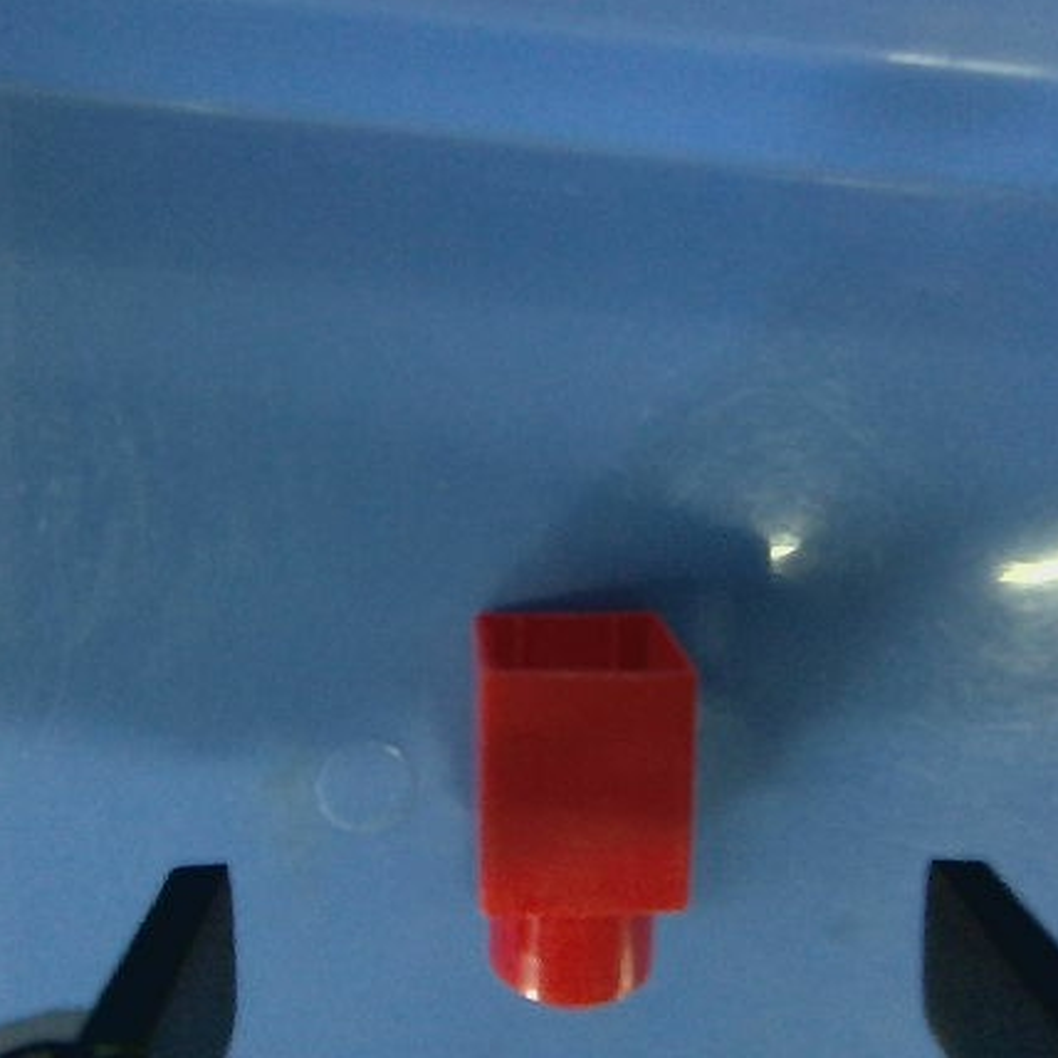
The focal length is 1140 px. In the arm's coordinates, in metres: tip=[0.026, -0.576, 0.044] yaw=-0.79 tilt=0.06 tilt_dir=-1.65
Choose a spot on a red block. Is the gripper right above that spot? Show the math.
Red block: pixel (587, 789)
Where the gripper would land: (581, 866)
Error right in the image: about 0.000 m
Error up in the image: about 0.011 m
Image right, in the arm's axes = (cos(yaw), sin(yaw)) = (cos(-0.79), sin(-0.79)) = (0.704, -0.710)
Image up, in the arm's axes = (-sin(yaw), cos(yaw)) = (0.710, 0.704)
Move = error right * image right + error up * image up = 0.000 * (0.704, -0.710) + 0.011 * (0.710, 0.704) = (0.008, 0.008) m
Goal = tip + move = (0.026, -0.576) + (0.008, 0.008) = (0.034, -0.568) m
Distance to move = sqrt(0.008^2 + 0.008^2) = 0.011 m
Lined up (within 0.02 m)? 0.011 < 0.02, so yes
